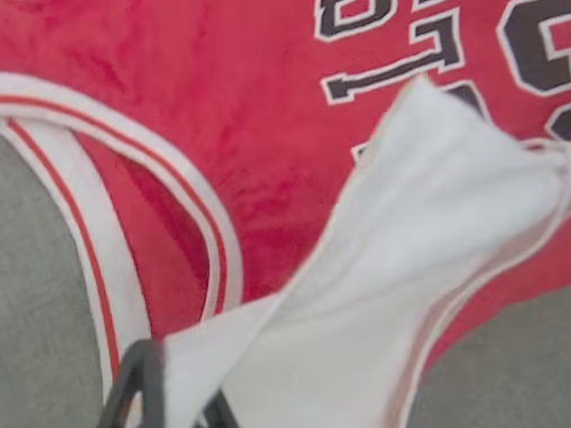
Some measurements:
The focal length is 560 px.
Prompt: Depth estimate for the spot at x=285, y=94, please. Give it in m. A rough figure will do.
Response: 0.26 meters

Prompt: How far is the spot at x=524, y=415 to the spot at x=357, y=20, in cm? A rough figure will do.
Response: 18 centimeters

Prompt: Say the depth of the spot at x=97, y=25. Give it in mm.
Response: 255 millimeters

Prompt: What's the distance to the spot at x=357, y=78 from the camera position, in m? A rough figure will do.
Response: 0.26 meters

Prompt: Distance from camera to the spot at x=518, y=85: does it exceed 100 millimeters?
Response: yep

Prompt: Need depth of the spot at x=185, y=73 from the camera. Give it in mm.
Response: 254 millimeters

